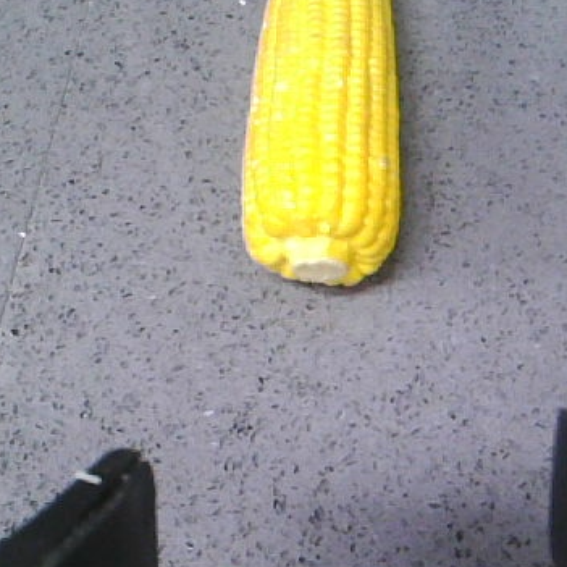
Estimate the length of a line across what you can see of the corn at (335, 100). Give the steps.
Actual size ≈ 4.8 cm
Endpoints: (251, 100), (396, 100)
Size in the image = 396 − 251 = 145 px
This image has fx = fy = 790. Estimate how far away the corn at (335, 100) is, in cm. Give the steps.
Depth = focal length × actual size / size in the image = 790 × 4.8 / 145 = 26.2 cm
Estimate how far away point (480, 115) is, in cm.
30.7
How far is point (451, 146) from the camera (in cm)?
30.0
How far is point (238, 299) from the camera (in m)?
0.270
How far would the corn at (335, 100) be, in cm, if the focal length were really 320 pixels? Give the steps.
Depth = focal length × actual size / size in the image = 320 × 4.8 / 145 = 10.6 cm
